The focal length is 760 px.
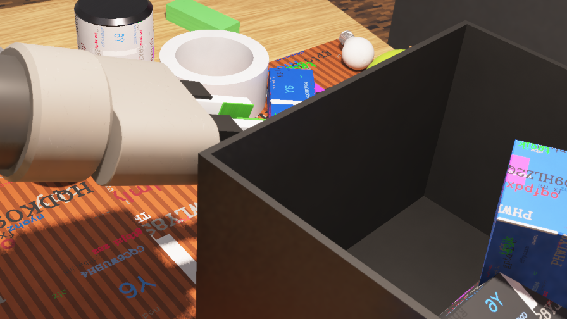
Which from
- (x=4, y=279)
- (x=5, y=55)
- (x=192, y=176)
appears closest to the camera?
(x=5, y=55)

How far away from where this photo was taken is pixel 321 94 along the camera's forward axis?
468 millimetres

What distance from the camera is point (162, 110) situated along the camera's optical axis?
418 mm

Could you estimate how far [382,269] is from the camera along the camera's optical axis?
58.7cm

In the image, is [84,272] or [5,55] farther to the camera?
[84,272]

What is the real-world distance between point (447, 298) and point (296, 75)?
0.28 meters

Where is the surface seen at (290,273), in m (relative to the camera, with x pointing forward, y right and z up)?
(0.393, 0.003, -0.059)

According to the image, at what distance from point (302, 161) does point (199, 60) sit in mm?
325

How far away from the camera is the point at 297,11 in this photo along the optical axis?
0.94 m

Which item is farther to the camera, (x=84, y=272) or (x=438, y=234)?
(x=438, y=234)

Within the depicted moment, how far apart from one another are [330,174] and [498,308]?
14.4 cm

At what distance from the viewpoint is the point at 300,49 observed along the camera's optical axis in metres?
0.86

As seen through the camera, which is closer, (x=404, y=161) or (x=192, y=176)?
(x=192, y=176)

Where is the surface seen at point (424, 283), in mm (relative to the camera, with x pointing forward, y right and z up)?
(579, 108, -95)

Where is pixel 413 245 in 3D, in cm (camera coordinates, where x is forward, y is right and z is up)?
(61.1, 10.5, -7.0)

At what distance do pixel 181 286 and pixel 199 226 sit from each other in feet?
0.43

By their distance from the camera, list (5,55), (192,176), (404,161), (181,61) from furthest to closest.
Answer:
(181,61)
(404,161)
(192,176)
(5,55)

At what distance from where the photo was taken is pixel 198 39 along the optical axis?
0.76 metres

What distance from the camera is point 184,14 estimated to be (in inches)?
34.10

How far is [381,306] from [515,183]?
13.4cm

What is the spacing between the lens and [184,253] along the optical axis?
58.8 centimetres

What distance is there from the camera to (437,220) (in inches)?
25.12

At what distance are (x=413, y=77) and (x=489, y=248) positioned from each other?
150mm
